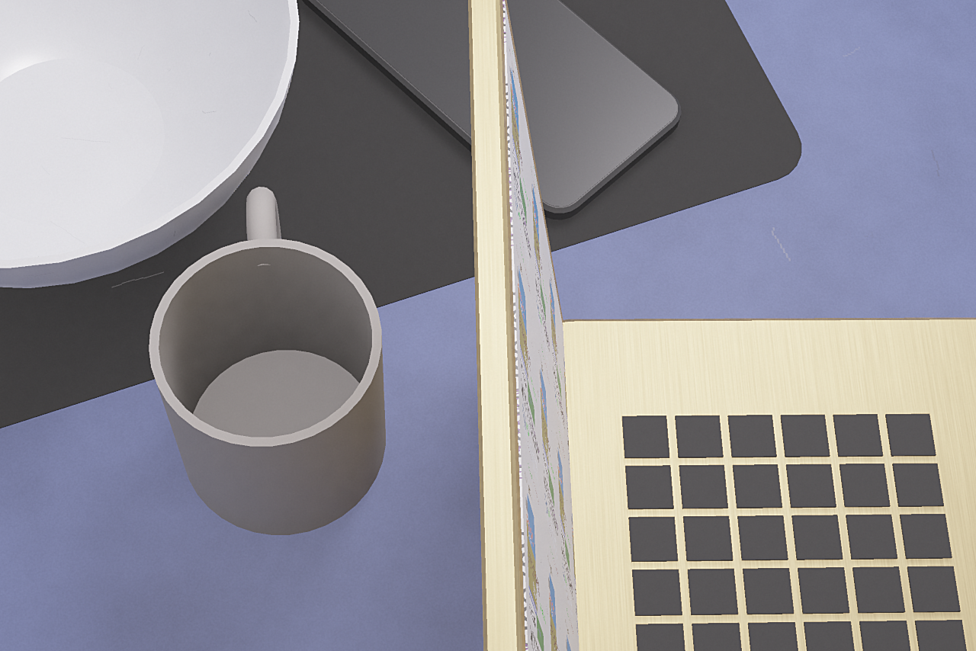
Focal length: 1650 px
the mug near (x=272, y=375) ↔ pixel (x=338, y=435) distance (cm): 9
camera range to the mug near (x=272, y=375) (cm): 60
farther one between pixel (x=338, y=435) and pixel (x=521, y=441): pixel (x=338, y=435)
estimated 3D distance, pixel (x=601, y=595) to pixel (x=856, y=506) (cm): 10
